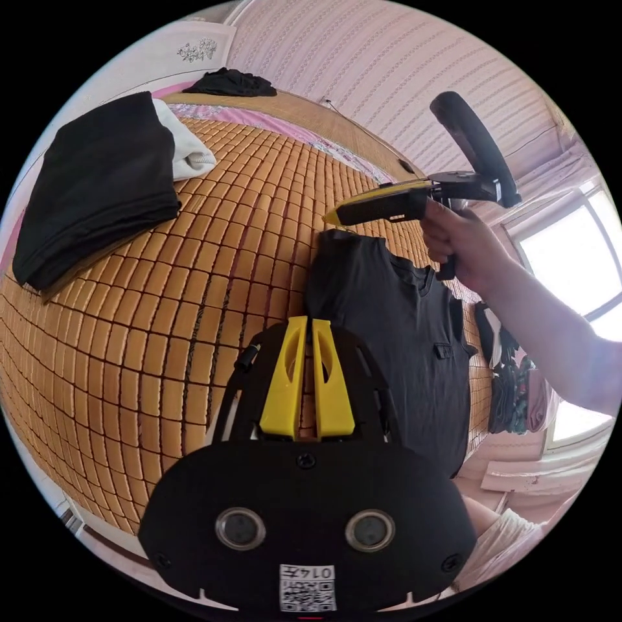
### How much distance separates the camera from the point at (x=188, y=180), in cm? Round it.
About 18 cm from the camera.

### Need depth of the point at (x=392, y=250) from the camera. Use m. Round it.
It's about 0.34 m away.

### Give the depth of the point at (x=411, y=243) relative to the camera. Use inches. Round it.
16 in, roughly.

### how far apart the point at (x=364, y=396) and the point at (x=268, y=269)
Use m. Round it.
That's roughly 0.17 m.

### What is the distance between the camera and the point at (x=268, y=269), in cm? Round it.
Roughly 20 cm from the viewpoint.

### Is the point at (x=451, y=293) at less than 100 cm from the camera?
Yes.

